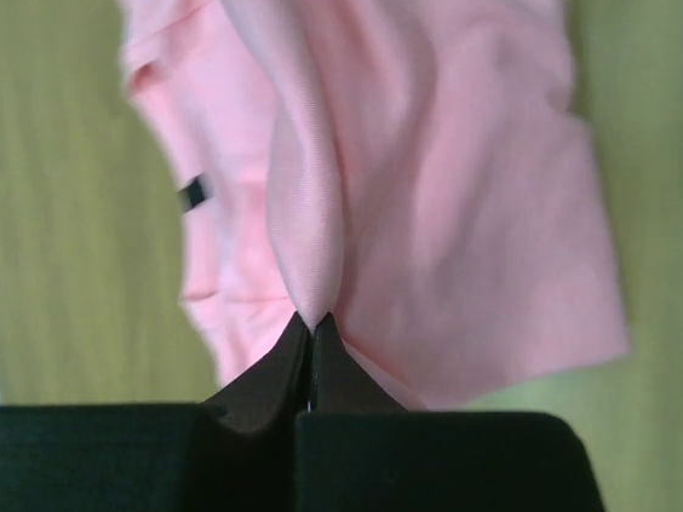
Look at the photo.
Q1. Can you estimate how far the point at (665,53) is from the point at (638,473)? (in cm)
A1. Around 17.2 cm

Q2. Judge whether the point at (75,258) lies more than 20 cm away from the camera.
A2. Yes

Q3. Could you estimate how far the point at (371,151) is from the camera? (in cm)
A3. Around 16.7 cm

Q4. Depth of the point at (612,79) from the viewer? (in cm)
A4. Around 18.7 cm

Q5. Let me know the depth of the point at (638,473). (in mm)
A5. Around 204 mm

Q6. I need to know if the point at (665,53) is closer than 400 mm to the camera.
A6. Yes

